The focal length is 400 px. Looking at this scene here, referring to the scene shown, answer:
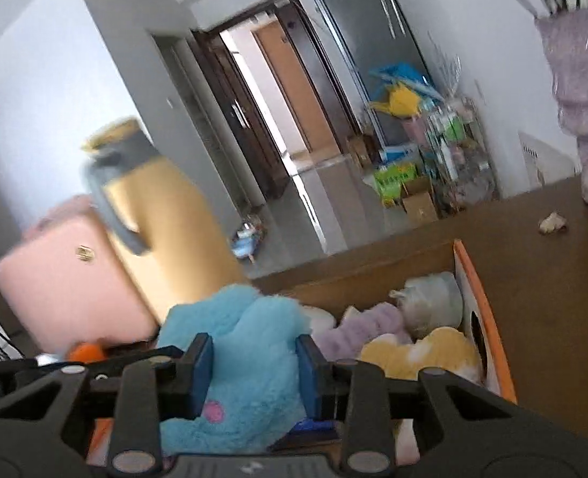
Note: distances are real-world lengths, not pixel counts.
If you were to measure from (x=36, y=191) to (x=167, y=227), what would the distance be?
3333 mm

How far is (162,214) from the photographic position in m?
0.46

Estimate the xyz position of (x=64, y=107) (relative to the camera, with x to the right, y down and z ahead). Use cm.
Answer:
(-177.1, -105.3, 264.6)

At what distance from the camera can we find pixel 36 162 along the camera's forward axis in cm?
288.4

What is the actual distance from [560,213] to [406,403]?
0.48 metres

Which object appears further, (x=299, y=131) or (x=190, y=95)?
(x=299, y=131)

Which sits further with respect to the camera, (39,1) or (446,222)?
(39,1)

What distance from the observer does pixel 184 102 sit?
3.45 metres

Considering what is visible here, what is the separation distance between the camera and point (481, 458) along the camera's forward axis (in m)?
0.06

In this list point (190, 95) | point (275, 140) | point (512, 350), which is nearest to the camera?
point (512, 350)

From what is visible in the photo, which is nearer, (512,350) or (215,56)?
(512,350)

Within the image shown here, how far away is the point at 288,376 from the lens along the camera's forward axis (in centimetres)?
13.5

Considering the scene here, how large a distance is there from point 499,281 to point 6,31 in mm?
3787

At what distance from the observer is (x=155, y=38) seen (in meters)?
3.26

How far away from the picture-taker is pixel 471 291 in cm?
29.5

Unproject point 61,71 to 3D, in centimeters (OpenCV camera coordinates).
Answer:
(-176.8, -133.1, 252.7)

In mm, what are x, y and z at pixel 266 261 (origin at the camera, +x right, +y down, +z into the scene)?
(-204, 171, 2988)

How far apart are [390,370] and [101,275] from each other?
1.494 feet

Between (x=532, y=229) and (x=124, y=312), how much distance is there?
1.937 ft

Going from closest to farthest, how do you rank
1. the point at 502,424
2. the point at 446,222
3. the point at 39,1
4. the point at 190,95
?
the point at 502,424
the point at 446,222
the point at 39,1
the point at 190,95

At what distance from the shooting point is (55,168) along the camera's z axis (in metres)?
2.88

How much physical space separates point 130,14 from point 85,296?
3.26m

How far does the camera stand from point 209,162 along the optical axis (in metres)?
3.52
